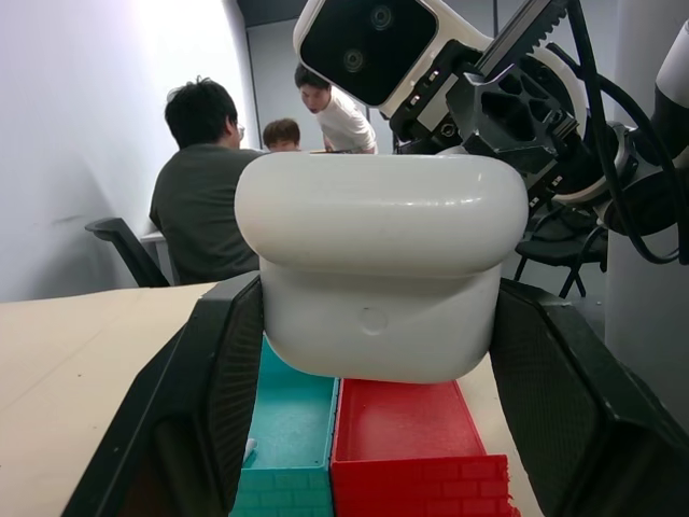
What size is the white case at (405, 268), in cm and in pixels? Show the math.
Actual size ≈ 5.0 cm
Opposite edges: (261, 266), (500, 270)
Size in the image = sqrt((500 - 261)^2 + (270 - 266)^2) = 239 px
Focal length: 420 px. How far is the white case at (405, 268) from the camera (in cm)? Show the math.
Distance from the camera = focal length * actual size / size in the image = 420 * 5.0 / 239 = 8.8 cm
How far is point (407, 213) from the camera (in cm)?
7.5
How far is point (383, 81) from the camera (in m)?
0.172
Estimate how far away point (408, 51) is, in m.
0.163
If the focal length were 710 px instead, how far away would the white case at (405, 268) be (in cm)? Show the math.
Distance from the camera = focal length * actual size / size in the image = 710 * 5.0 / 239 = 14.9 cm
